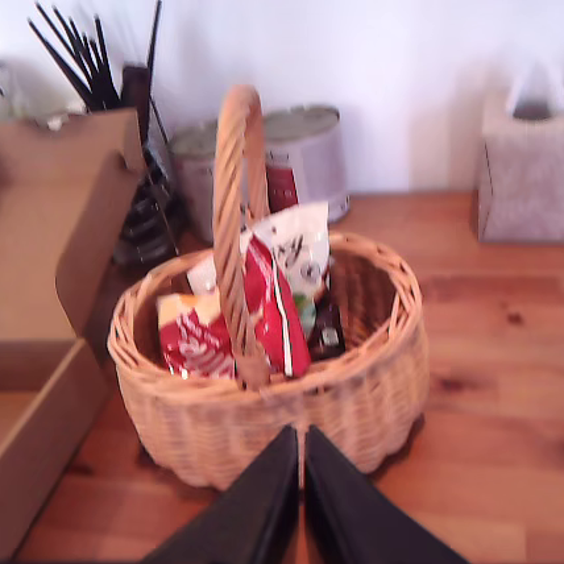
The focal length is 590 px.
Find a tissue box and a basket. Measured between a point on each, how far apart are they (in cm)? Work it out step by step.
Tissue box: at (535, 158), depth ≈ 55.3 cm
Basket: at (257, 397), depth ≈ 33.4 cm
Difference across the image ≈ 31.1 cm
Depth difference = 55.3 − 33.4 = 21.9 cm
Straight-line distance = √(difference across the image² + depth difference²) = √(31.1² + 21.9²) = 38.0 cm
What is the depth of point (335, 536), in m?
0.089
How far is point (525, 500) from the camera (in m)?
0.385
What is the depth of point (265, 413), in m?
0.334
